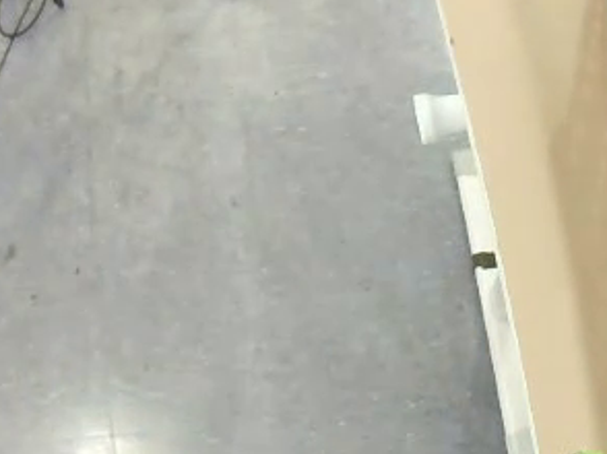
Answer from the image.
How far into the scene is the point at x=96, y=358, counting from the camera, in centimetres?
125.5 centimetres

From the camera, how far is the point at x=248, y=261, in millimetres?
1238 millimetres

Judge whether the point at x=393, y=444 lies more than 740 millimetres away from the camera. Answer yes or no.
Yes

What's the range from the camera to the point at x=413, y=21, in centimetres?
127.6 centimetres

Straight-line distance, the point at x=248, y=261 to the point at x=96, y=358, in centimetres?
32.0 centimetres

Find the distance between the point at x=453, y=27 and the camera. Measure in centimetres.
33.7 centimetres

